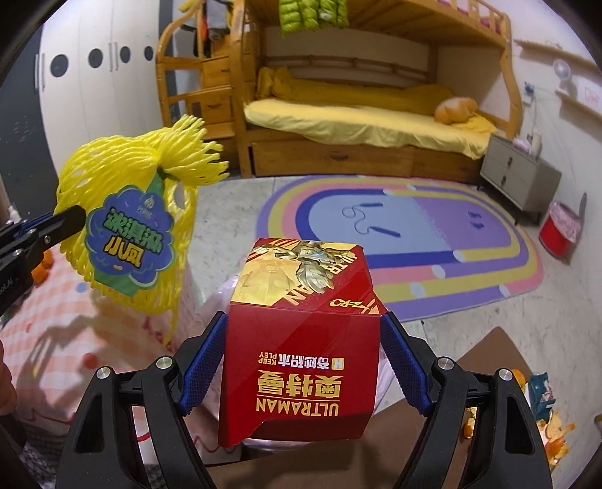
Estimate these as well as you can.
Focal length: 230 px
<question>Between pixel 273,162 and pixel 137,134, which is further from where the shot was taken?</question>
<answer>pixel 137,134</answer>
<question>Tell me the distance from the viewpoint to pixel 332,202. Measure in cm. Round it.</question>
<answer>105</answer>
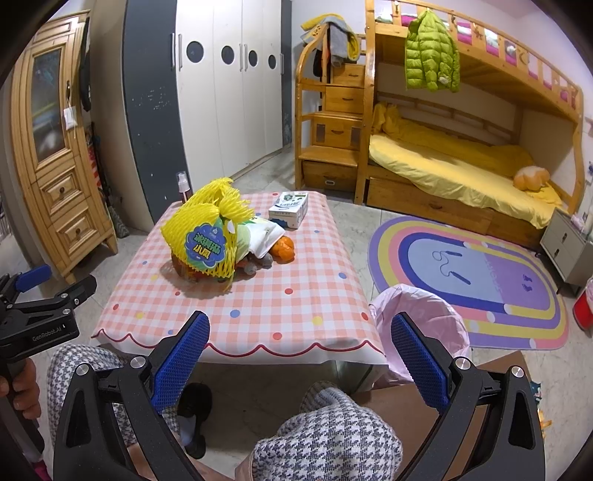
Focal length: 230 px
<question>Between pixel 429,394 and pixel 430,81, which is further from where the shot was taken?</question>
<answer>pixel 430,81</answer>
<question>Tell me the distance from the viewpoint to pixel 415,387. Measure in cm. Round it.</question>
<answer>32</answer>
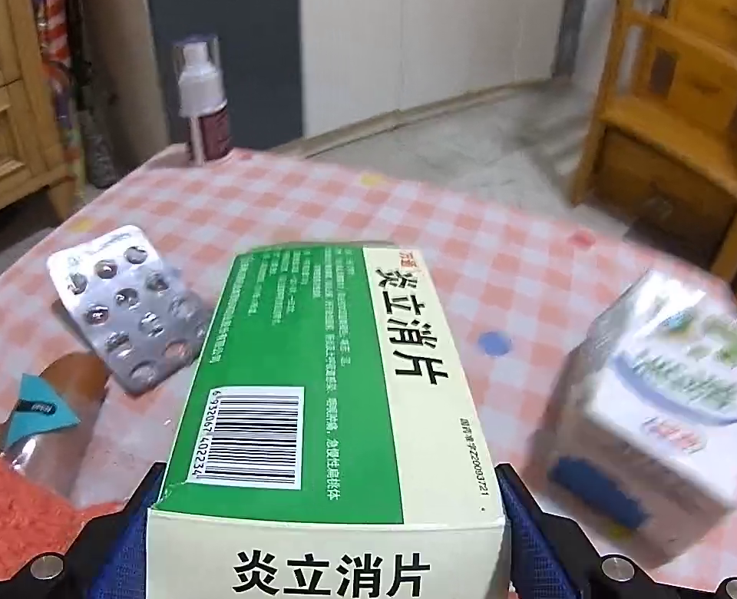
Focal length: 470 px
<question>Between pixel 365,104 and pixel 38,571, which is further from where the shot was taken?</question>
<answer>pixel 365,104</answer>
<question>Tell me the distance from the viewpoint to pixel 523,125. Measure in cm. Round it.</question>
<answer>164</answer>
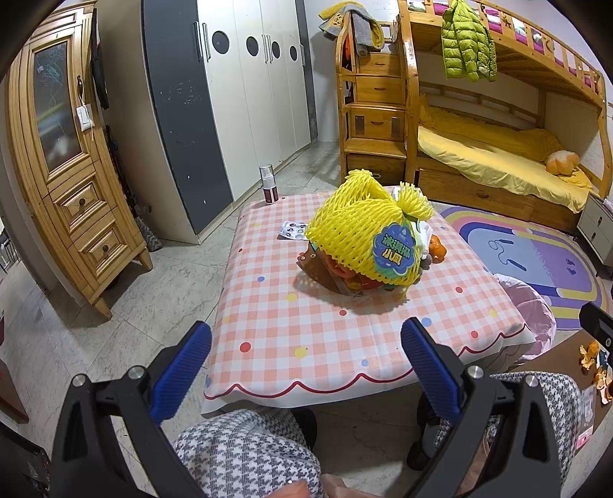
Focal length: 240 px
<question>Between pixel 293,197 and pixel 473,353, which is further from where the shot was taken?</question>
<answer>pixel 293,197</answer>
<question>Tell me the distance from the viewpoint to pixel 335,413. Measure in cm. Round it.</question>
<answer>55</answer>
